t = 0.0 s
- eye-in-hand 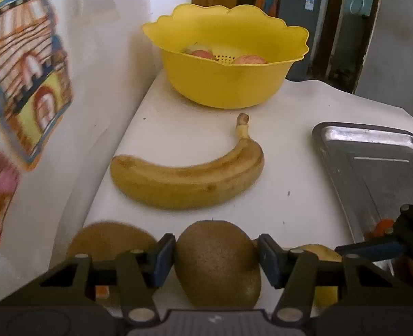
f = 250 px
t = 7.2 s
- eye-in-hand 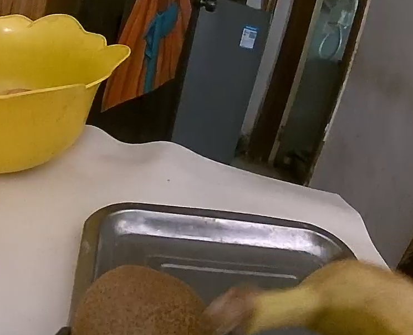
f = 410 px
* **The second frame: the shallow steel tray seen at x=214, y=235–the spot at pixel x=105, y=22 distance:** 0.524m.
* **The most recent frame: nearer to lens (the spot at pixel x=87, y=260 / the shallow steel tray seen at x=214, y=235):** The spot at pixel x=87, y=260.
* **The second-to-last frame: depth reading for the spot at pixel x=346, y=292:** 0.061m.
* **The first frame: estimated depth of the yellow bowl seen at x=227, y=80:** 0.262m.
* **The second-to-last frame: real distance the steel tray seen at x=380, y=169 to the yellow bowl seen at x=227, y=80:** 0.209m.
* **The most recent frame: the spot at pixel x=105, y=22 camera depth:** 0.682m.
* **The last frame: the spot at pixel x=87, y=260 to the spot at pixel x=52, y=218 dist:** 0.062m.
